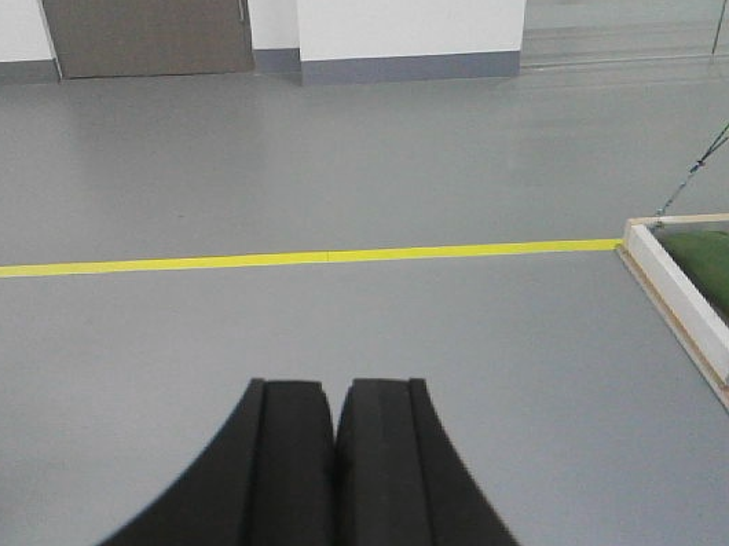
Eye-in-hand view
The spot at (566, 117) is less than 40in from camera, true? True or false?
False.

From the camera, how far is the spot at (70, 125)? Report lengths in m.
The camera is 2.703m from the spot at (70, 125).

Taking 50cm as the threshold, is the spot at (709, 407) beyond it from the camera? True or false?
True.

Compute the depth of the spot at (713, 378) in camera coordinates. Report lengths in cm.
Maybe 138.1cm.

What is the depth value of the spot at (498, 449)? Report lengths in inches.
49.6in from the camera.

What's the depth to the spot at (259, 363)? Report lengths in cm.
Looks like 147.1cm.

